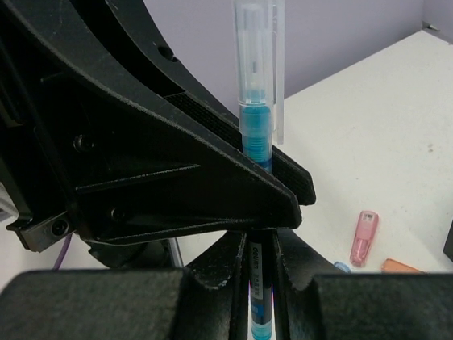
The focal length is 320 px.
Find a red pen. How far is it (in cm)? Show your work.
Location: (367, 219)
Opposite edges: (357, 266), (370, 211)
Apparent span = √((370 − 357)² + (266 − 211)²) = 57 px
Real span ≈ 8.5 cm
Distance = focal length × real span / apparent span = 320 × 8.5 / 57 = 47.7 cm
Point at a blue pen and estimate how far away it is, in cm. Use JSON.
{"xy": [259, 15], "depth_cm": 8.2}
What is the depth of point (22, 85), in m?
0.096
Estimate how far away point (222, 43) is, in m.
0.641
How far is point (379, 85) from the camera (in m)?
0.673
